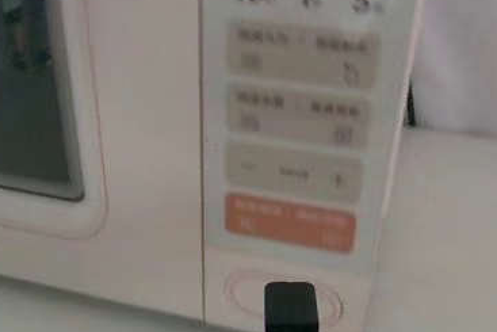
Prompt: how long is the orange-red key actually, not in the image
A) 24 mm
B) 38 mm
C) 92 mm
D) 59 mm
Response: D)

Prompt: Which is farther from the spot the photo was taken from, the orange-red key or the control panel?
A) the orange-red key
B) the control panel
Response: A)

